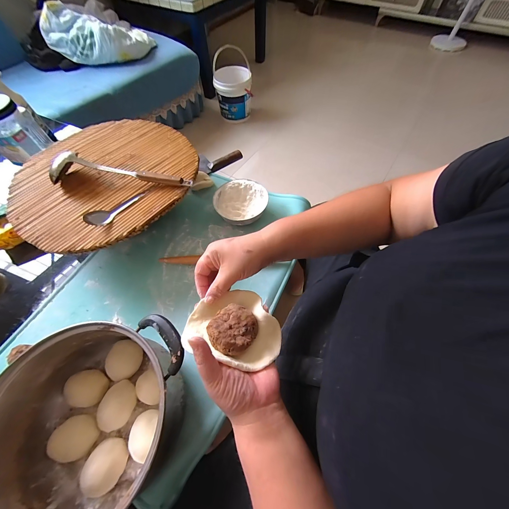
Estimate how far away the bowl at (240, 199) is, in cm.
61.2
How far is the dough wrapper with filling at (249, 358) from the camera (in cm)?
27.4
